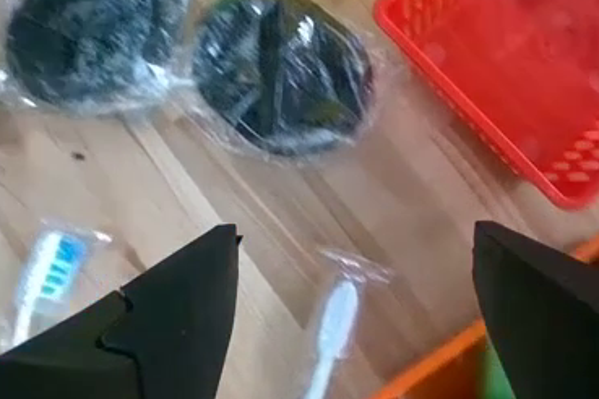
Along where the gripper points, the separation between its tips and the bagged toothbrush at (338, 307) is 9.8 centimeters.
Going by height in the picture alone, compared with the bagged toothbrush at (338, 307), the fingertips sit higher.
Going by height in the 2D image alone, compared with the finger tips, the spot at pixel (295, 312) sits lower.
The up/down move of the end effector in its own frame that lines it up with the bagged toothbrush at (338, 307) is 9.0 centimeters down.
